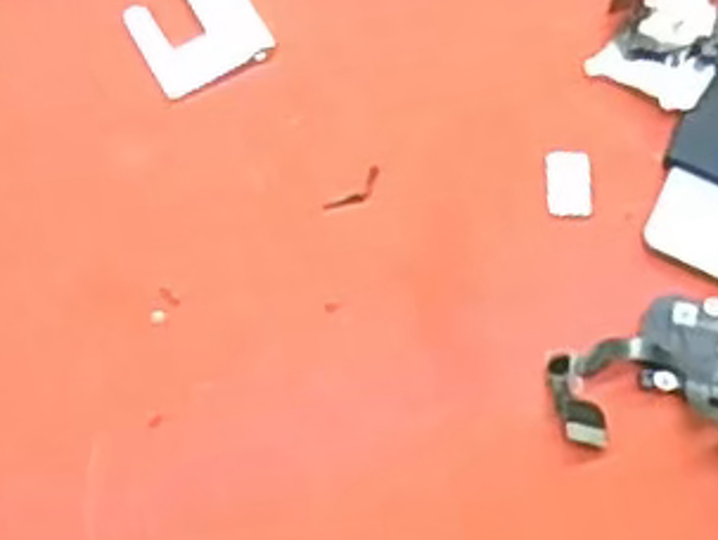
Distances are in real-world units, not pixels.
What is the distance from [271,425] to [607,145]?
0.077 meters

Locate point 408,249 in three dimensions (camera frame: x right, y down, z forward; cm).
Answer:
(0.8, -0.3, 23.8)

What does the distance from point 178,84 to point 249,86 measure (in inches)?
0.50

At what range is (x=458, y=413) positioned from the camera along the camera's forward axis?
0.230 meters

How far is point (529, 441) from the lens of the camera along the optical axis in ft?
0.751

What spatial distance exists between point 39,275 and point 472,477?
78 millimetres

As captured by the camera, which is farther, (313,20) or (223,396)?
(313,20)

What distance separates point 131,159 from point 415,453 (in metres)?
0.070

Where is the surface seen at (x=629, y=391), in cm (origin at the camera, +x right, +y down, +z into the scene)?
(4.3, 1.9, 23.2)

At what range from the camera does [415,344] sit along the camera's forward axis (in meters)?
0.233

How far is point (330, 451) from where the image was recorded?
0.741 ft

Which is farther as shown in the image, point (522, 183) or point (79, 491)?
point (522, 183)

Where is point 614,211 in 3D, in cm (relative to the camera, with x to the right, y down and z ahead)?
(4.4, -1.0, 24.4)

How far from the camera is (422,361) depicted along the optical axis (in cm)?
23.2

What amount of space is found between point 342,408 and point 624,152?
0.222 ft

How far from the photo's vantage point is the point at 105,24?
0.811ft

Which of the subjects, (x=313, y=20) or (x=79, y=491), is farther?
(x=313, y=20)

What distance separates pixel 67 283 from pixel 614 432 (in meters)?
0.093

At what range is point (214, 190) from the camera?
0.241 m

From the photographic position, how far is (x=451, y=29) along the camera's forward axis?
0.829 feet

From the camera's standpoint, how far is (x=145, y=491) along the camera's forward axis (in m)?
0.221
